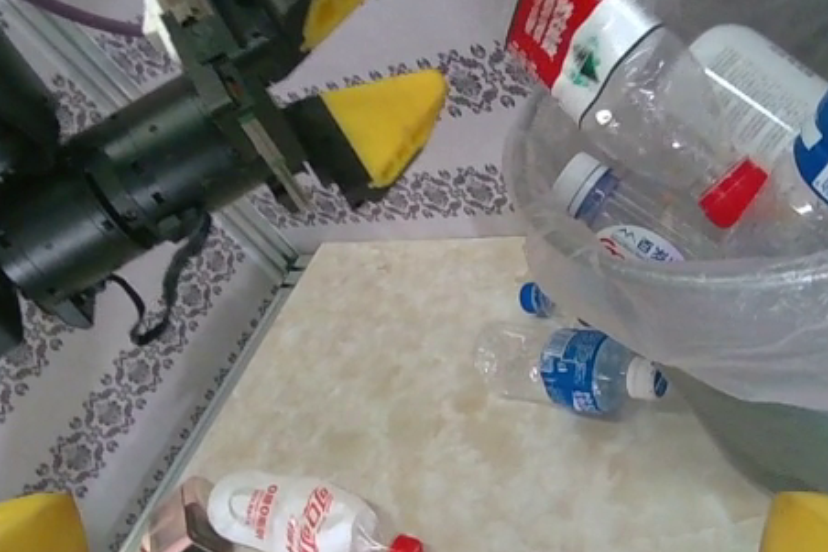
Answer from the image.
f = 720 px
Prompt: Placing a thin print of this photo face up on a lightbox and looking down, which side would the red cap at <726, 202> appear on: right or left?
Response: Right

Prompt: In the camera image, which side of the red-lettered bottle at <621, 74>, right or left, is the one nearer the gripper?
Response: Left

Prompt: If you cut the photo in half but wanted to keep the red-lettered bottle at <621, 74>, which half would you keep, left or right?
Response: Right

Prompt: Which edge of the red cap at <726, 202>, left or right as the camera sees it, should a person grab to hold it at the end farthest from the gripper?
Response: Right

